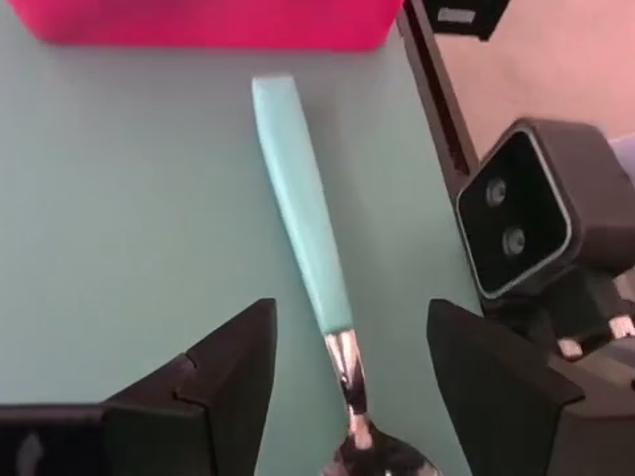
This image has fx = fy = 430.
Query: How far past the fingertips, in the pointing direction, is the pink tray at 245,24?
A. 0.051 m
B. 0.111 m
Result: B
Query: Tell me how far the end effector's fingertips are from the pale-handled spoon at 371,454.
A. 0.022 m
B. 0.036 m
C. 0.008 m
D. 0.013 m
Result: B
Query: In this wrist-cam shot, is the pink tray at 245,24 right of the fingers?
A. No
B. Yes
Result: A
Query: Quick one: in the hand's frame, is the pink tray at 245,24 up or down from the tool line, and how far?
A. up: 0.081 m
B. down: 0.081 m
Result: A
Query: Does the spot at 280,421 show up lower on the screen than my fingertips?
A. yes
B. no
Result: A
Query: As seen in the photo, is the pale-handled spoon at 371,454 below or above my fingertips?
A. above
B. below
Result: B
